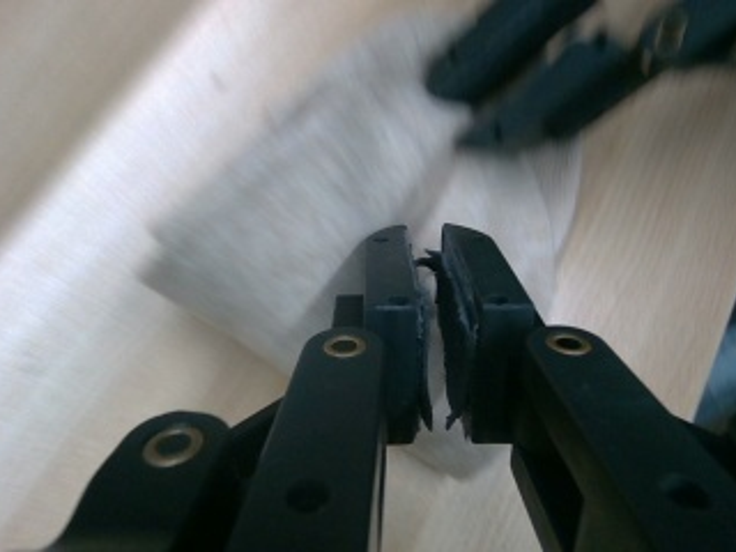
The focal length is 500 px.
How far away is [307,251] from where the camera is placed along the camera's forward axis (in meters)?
0.099

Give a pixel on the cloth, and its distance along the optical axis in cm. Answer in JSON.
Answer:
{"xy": [293, 219], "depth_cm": 9.9}

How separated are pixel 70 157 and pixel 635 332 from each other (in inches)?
6.09

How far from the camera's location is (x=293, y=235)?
0.323 ft

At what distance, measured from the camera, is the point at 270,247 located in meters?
0.097

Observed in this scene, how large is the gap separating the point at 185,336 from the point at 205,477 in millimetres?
72

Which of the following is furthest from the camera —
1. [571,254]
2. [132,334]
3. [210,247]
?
[571,254]

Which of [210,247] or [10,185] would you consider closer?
[210,247]

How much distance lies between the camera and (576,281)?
0.137 meters

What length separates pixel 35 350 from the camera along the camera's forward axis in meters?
0.114

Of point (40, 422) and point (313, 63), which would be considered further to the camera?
point (313, 63)

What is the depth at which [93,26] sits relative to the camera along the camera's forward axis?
0.132m

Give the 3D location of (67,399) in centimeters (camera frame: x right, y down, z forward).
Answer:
(-6.7, 2.7, 11.3)

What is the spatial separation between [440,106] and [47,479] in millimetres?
120

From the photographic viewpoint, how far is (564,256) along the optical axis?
13.8 cm

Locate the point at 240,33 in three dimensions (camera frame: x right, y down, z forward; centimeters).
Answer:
(-3.5, -6.6, 13.8)

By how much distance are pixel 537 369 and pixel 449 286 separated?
1.20 inches

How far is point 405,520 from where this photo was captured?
4.64 inches
